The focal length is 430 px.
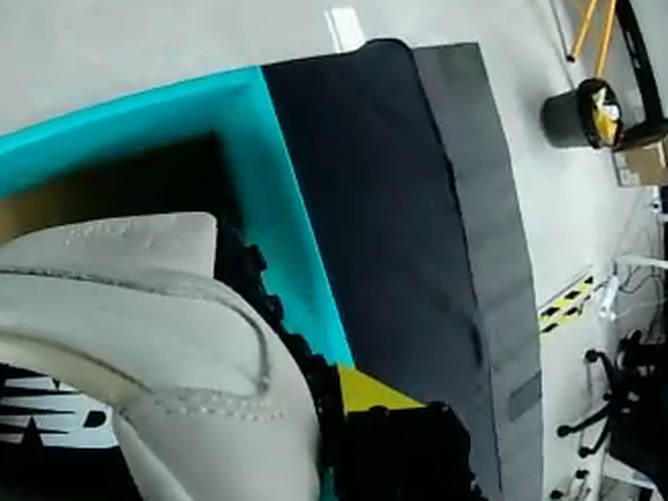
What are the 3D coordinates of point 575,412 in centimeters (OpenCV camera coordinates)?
(124.9, 85.9, 185.4)

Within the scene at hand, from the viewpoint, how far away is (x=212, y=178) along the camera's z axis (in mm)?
321

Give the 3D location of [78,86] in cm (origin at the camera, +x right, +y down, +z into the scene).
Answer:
(-65.1, -40.9, 89.4)

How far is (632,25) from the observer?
5.931 feet

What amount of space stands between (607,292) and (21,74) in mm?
2493

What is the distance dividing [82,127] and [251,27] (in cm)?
106.4

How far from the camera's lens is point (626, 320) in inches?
78.44

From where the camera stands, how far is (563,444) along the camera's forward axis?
72.84 inches

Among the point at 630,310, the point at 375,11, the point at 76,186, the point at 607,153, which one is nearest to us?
the point at 76,186

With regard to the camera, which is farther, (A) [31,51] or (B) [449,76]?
(A) [31,51]

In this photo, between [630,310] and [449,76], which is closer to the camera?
[449,76]

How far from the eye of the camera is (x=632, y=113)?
6.348 ft

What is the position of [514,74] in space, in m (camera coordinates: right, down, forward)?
(0.727, -0.676, 1.487)

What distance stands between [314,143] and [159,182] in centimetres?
13.6

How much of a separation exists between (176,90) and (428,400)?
38.8cm

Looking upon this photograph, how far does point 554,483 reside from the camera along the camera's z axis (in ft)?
6.131

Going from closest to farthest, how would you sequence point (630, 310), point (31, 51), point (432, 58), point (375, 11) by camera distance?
point (432, 58), point (31, 51), point (375, 11), point (630, 310)

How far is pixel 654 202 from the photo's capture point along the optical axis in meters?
2.072

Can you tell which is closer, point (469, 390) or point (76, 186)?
point (76, 186)

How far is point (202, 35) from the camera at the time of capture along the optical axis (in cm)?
101.5

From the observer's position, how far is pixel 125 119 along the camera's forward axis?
187 mm

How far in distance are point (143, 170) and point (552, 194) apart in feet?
5.584

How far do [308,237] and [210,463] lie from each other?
15.7 centimetres
